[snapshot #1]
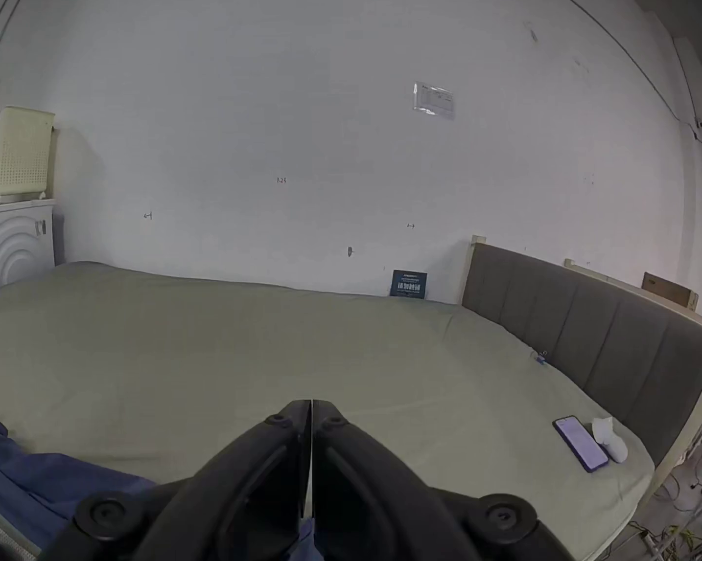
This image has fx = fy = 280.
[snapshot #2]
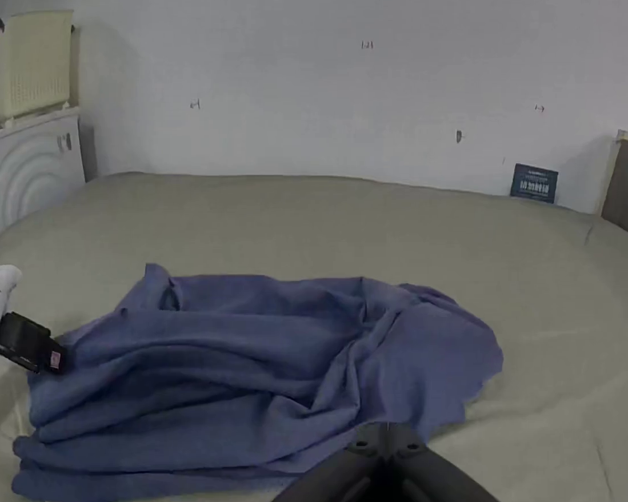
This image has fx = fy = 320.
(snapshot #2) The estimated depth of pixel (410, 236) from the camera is 62.7 centimeters.
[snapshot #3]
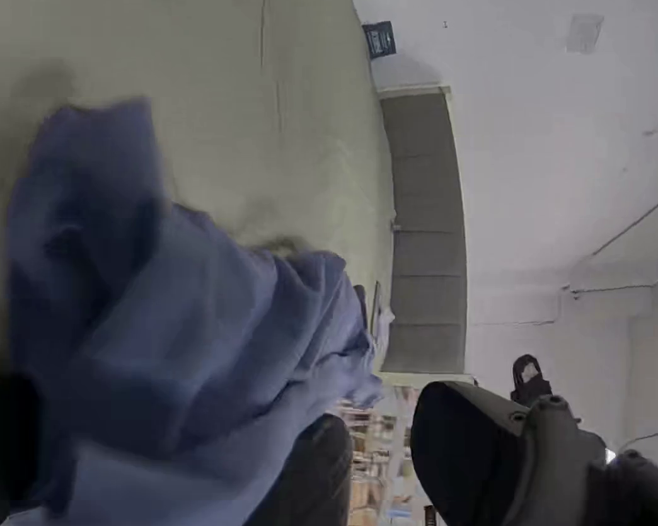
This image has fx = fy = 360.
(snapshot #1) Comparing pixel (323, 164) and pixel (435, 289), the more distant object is pixel (435, 289).
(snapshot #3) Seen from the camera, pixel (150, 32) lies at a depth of 12.3 centimeters.
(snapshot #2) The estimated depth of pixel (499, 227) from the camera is 68.2 centimeters.
